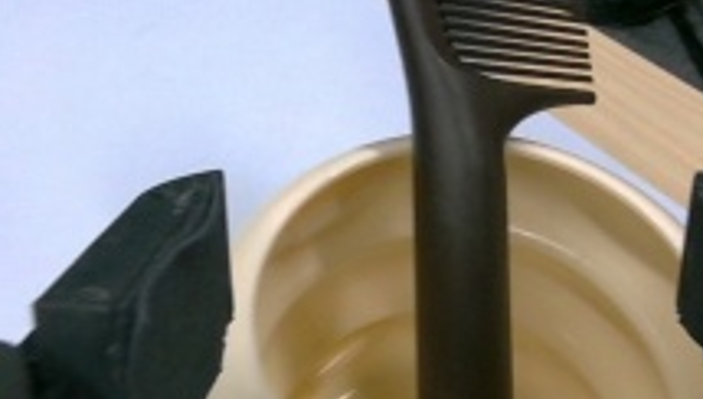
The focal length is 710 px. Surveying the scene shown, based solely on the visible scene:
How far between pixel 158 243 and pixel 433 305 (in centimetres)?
4.9

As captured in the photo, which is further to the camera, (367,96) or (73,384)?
(367,96)

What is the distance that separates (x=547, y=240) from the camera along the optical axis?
0.163 metres

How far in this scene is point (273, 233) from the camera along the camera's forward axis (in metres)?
0.134

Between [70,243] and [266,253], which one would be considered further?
[70,243]

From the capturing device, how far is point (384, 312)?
18.7 cm

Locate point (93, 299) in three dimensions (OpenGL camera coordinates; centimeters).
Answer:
(-2.3, -0.9, -6.6)

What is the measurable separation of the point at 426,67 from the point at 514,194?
53 mm

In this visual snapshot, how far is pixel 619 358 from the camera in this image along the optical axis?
0.537ft

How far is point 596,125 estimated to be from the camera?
1.055ft

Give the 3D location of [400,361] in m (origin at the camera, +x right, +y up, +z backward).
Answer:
(0.014, -0.045, -0.199)

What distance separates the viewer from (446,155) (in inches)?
4.50

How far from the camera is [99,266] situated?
2.87 inches

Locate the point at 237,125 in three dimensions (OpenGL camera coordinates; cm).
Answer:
(-4.8, 3.1, -30.3)

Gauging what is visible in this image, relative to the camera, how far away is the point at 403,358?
0.652ft

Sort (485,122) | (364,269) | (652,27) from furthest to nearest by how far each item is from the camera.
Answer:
(652,27)
(364,269)
(485,122)

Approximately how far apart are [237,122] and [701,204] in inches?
9.36

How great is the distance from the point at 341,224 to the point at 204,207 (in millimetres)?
73

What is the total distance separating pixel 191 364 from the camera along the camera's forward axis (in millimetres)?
80

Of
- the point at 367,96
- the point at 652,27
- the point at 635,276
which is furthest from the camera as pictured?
the point at 652,27

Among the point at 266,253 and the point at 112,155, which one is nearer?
the point at 266,253

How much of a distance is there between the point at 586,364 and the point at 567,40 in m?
0.082

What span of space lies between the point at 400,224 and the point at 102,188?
15.4 cm
